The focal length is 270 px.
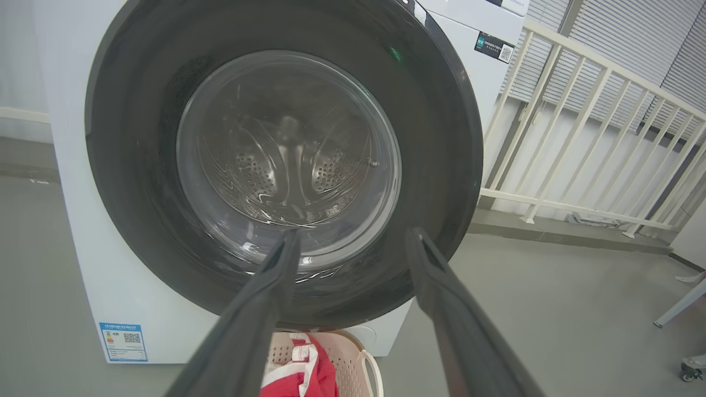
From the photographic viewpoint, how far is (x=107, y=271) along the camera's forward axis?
41.3cm

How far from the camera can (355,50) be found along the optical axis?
0.321 m

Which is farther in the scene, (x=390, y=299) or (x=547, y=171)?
(x=547, y=171)

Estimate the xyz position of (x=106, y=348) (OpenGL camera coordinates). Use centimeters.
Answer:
(-47.0, -25.8, -48.2)

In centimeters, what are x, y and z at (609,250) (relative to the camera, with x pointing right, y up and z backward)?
(183.4, -28.0, -186.2)

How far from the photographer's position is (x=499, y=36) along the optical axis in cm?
32.6

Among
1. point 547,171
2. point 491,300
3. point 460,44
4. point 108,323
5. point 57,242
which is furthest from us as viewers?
point 547,171

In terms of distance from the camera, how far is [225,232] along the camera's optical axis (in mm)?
434

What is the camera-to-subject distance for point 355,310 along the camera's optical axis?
445mm

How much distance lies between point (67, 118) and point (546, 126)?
6.034 ft

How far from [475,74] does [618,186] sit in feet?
6.680

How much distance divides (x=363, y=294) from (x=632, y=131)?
2.041 meters

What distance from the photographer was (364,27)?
0.975 feet

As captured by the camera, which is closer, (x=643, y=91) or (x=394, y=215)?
(x=394, y=215)

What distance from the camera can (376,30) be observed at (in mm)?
297

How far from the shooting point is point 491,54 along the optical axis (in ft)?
1.103

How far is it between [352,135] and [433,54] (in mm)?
158
